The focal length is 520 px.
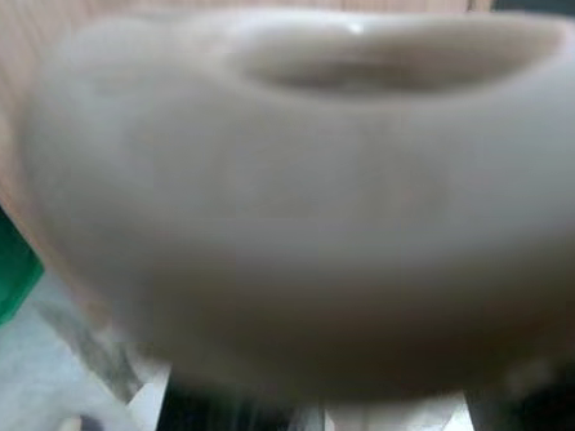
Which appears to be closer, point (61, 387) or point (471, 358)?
point (471, 358)

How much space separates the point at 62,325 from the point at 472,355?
0.968 metres

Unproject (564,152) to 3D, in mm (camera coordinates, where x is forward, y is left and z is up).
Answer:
(99, -55, 12)

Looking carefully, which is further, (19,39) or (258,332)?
(19,39)

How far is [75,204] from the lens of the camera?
0.112m

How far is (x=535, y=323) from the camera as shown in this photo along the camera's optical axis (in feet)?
0.246

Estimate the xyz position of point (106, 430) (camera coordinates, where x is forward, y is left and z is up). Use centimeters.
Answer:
(79.7, 26.5, -31.5)

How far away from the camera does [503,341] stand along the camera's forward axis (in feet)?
0.243

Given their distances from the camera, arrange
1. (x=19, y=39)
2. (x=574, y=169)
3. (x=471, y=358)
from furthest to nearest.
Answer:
(x=19, y=39) > (x=574, y=169) > (x=471, y=358)

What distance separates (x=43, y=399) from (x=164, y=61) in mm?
852

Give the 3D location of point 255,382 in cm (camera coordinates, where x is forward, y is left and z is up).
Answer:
(7.9, 0.5, -2.5)

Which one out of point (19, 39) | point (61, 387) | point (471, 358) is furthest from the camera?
point (61, 387)

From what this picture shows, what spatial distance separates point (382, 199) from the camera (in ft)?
0.284

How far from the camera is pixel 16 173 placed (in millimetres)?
631

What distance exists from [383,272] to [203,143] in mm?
50

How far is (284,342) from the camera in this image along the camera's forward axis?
0.243 feet

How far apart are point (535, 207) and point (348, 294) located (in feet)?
0.124

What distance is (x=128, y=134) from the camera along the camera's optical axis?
116 mm

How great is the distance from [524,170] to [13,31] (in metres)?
0.517

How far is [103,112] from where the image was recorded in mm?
127

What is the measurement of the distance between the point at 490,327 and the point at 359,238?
0.075 ft

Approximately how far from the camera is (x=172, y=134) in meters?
0.112
